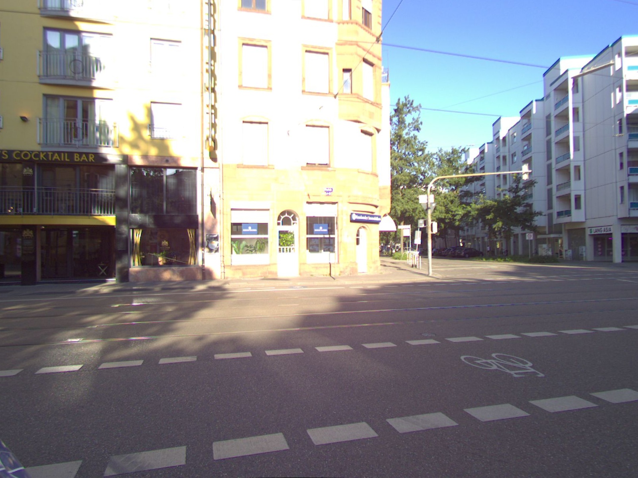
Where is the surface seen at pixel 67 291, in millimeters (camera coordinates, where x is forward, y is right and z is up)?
(14016, -9164, -1858)

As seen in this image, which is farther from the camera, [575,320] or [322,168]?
[322,168]

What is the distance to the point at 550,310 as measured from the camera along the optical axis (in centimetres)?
900

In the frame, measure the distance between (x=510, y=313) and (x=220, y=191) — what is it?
12.8 meters

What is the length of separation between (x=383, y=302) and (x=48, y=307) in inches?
348

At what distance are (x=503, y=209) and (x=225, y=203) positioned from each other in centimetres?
3525

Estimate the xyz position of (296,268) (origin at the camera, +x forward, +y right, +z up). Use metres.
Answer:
(19.03, -1.12, -1.37)

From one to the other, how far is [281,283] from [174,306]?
6617 millimetres

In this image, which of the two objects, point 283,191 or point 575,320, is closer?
point 575,320

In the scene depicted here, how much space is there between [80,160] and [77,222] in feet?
8.26

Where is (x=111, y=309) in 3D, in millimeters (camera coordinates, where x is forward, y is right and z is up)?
(9628, -5170, -1696)

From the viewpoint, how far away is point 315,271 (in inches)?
739

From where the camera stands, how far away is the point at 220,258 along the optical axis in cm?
1759

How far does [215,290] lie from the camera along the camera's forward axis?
14.7 meters

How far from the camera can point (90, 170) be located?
54.1ft

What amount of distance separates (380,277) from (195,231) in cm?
892

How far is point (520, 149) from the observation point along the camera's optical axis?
5205 cm

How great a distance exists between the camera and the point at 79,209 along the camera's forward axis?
16.1 metres

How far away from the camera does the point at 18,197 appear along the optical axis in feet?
51.6

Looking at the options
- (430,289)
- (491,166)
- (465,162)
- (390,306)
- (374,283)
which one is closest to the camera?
(390,306)

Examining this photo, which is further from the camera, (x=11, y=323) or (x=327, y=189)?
(x=327, y=189)

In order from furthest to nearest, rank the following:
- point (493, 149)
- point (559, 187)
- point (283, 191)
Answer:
1. point (493, 149)
2. point (559, 187)
3. point (283, 191)

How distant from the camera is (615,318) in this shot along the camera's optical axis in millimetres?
7924
